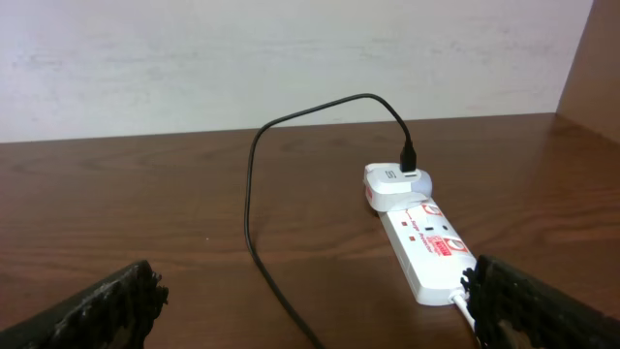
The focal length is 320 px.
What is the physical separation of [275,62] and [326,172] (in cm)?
22.9

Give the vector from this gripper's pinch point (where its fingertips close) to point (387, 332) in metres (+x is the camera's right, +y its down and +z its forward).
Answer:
(0.063, 0.091, 0.152)

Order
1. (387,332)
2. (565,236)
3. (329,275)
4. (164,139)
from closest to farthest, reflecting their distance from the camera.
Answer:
1. (387,332)
2. (329,275)
3. (565,236)
4. (164,139)

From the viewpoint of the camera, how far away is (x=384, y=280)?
0.291 metres

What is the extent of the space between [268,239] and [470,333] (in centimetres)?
20.4

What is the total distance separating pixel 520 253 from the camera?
0.316m

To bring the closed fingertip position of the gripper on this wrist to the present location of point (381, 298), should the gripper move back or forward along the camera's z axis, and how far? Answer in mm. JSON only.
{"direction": "forward", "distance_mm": 180}

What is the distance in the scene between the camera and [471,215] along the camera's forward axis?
368 millimetres

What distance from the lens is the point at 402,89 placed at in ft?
1.960

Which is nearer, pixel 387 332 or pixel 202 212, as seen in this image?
pixel 387 332

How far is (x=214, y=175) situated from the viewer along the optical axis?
1.524 ft

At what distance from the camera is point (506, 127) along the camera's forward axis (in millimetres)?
577

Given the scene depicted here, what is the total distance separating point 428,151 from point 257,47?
0.336 metres

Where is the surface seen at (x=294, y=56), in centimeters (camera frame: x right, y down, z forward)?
(-2.3, -20.3, 54.9)

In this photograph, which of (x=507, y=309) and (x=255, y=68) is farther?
(x=255, y=68)

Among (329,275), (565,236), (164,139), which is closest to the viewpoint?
(329,275)

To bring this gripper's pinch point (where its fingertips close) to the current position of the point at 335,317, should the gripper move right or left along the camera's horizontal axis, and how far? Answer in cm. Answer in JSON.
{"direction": "right", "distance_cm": 2.4}

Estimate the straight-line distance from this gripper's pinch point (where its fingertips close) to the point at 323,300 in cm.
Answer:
19.6

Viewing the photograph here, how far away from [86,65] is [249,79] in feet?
0.903

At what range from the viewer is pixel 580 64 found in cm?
57.9

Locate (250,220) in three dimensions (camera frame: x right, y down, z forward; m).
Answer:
(-0.067, 0.056, 0.373)

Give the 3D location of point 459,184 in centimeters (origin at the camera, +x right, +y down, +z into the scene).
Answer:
(20.7, 1.6, 42.4)

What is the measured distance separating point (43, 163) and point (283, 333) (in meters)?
0.519

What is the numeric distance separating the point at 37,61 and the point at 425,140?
672 mm

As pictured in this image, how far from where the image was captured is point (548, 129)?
56.6 centimetres

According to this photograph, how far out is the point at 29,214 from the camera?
15.80 inches

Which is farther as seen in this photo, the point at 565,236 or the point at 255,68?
the point at 255,68
